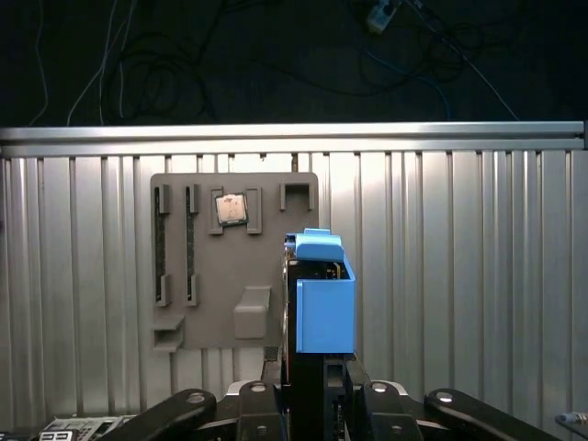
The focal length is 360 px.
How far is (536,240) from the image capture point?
1.547 feet

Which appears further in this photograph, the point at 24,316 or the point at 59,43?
the point at 59,43

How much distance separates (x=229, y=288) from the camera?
17.85 inches

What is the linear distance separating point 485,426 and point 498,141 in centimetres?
45.7

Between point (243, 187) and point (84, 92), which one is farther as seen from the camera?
point (84, 92)

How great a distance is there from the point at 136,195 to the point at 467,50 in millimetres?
1342

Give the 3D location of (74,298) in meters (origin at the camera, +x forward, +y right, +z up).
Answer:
(0.454, -0.277, -0.092)

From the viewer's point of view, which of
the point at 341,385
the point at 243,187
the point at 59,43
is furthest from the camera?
the point at 59,43

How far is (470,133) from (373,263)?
0.209 meters

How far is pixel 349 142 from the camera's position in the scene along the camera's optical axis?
1.518 ft

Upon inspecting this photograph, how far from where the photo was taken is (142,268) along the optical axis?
1.498 ft

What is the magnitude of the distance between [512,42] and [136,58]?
136.5 cm

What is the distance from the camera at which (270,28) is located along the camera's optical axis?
4.236 feet

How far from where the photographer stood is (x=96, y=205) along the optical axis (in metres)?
0.454

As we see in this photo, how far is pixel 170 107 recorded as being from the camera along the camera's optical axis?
1.283 metres

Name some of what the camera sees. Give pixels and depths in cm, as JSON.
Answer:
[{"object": "grey fixture plate", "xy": [215, 276], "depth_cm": 45.2}, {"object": "disk", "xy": [323, 299], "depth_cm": 12.7}, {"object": "ribbed table", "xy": [459, 276], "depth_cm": 46.9}]

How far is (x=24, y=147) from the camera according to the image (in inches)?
17.72

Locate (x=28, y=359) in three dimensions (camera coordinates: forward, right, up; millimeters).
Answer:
(454, -336, -170)
